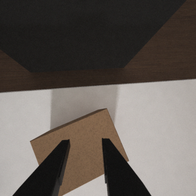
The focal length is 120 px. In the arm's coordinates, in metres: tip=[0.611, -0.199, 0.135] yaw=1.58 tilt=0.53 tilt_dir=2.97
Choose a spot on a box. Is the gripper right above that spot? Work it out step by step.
Box: pixel (81, 148)
Spot straight below the gripper: (85, 134)
Error right in the image ≈ -0.005 m
Error up in the image ≈ -0.017 m
Image right, in the arm's axes = (cos(yaw), sin(yaw)) = (cos(1.58), sin(1.58)) = (-0.009, 1.000)
Image up, in the arm's axes = (-sin(yaw), cos(yaw)) = (-1.000, -0.009)
Move = error right × image right + error up × image up = -0.005 × (-0.009, 1.000) + (-0.017) × (-1.000, -0.009) = (0.017, -0.005) m
New position = tip + move = (0.611, -0.199) + (0.017, -0.005) = (0.628, -0.204) m
Length of the move = √(0.017² + (-0.005)²) = 0.018 m
Lined up (within 0.02 m)? 0.018 < 0.02, so yes
